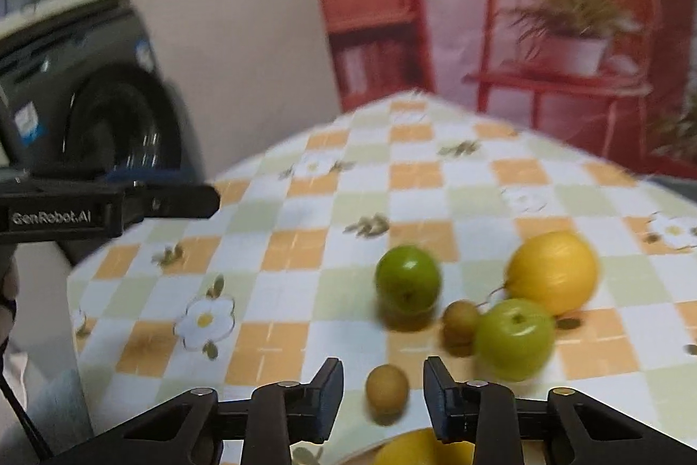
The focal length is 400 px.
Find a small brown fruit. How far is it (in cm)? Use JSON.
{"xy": [388, 389], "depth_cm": 20.8}
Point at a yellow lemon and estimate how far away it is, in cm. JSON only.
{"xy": [553, 272], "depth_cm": 22.4}
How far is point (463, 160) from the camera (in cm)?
42.0
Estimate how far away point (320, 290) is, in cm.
30.1
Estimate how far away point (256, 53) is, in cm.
100.9
